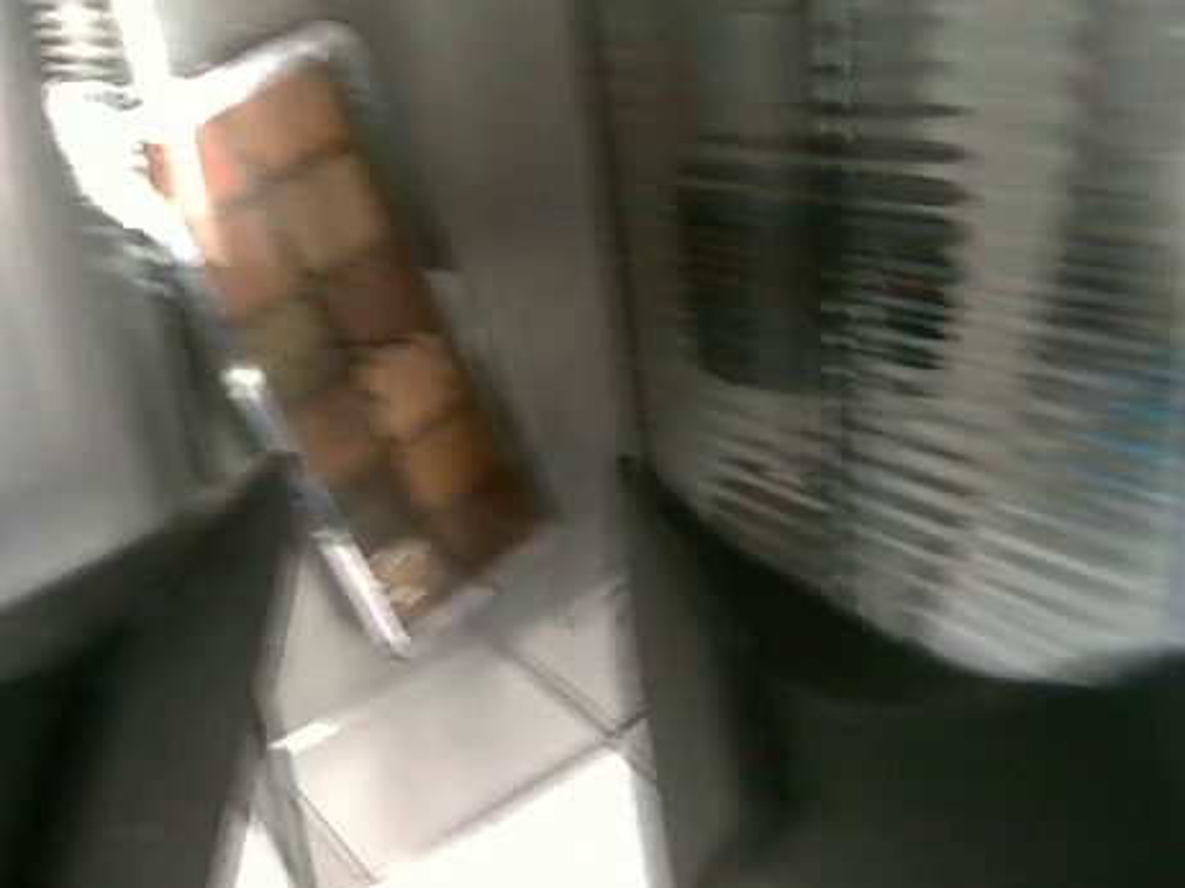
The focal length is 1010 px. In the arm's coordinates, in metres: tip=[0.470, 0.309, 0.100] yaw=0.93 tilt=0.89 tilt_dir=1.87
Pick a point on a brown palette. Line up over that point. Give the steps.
Brown palette: at (314, 265)
Where the gripper would land: (248, 380)
Gap right in the picture: about 0.015 m
Gap up in the picture: about 0.023 m
Picture right, in the arm's axes = (cos(yaw), sin(yaw)) = (cos(0.93), sin(0.93)) = (0.598, 0.802)
Picture up, in the arm's axes = (-sin(yaw), cos(yaw)) = (-0.802, 0.598)
Move = gap right * picture right + gap up * picture up = 0.015 * (0.598, 0.802) + 0.023 * (-0.802, 0.598) = (-0.009, 0.026) m
Goal = tip + move = (0.470, 0.309) + (-0.009, 0.026) = (0.461, 0.335) m
Length of the move = sqrt((-0.009)^2 + 0.026^2) = 0.028 m
Lined up already (within 0.02 m)? 0.028 >= 0.02, so no
